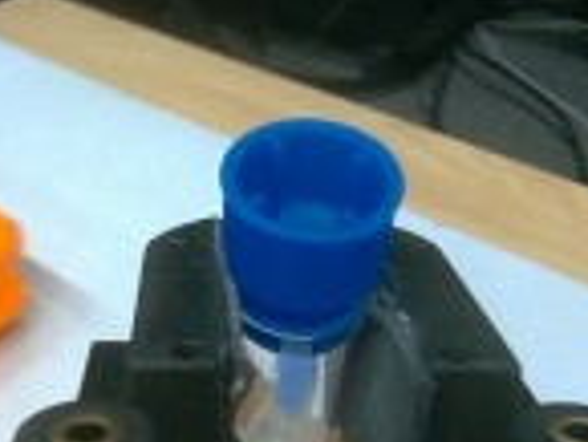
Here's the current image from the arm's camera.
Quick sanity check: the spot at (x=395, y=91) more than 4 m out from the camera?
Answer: No
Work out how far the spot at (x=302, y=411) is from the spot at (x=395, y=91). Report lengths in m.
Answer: I get 1.73 m.
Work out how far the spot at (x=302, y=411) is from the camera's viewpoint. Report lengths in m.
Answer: That's 0.09 m.
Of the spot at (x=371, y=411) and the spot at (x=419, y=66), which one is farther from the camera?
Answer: The spot at (x=419, y=66) is more distant.
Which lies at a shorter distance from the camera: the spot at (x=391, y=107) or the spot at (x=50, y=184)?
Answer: Pretty sure it's the spot at (x=50, y=184).
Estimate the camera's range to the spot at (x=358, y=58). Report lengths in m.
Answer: I'd say 1.69 m.
